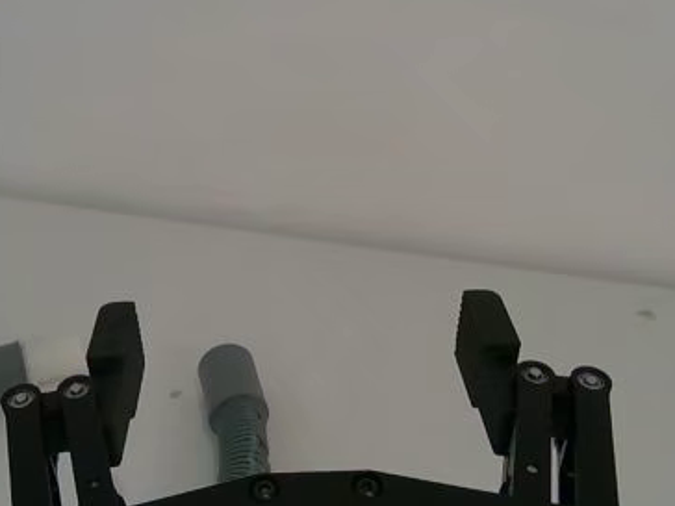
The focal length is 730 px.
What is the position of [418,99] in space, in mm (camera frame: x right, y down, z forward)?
(43, -83, 396)

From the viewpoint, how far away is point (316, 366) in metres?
0.360

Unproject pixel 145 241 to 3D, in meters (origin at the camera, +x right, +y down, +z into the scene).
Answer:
(-0.116, -0.007, 0.435)

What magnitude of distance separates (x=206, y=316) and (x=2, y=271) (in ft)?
0.404

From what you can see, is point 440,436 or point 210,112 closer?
point 440,436

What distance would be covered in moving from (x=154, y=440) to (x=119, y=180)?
0.197 metres

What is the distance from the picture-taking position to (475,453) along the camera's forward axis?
1.069 ft

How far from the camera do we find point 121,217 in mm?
454

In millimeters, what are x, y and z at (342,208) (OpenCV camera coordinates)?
(2, -27, 440)

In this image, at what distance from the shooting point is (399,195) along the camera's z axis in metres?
0.430

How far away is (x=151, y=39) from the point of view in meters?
0.393

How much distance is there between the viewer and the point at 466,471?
317 millimetres

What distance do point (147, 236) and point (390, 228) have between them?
147mm

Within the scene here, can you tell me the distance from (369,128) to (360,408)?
0.158m

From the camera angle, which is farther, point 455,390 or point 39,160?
point 39,160

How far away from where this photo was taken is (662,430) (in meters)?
0.350

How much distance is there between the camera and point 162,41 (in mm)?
394

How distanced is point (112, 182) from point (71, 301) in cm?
10.0

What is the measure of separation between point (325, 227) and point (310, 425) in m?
0.152

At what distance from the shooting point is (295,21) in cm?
37.9
